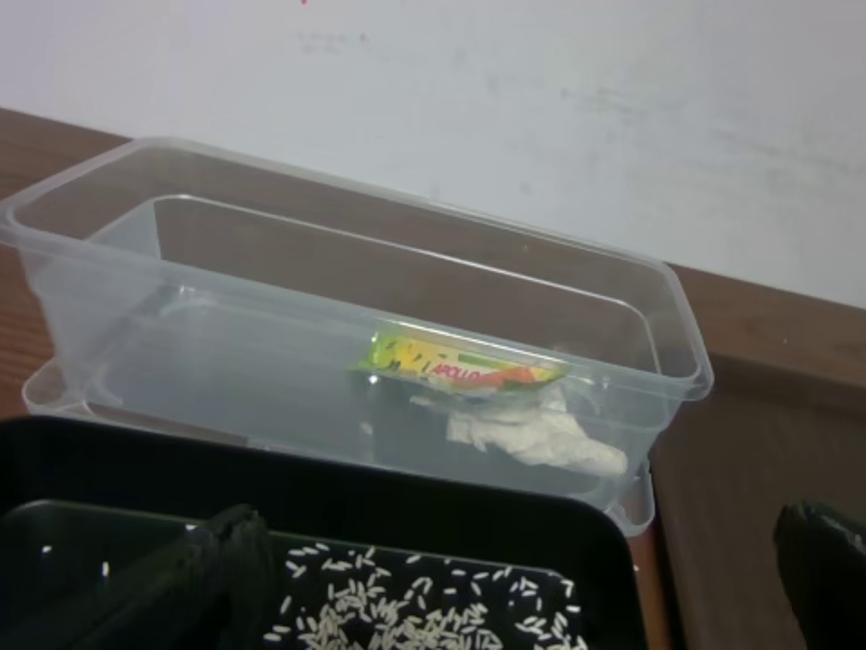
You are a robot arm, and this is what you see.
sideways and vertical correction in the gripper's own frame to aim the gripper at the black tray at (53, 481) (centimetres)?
Left 19.3 cm; down 9.1 cm.
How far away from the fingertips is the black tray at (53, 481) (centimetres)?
24.3 cm.
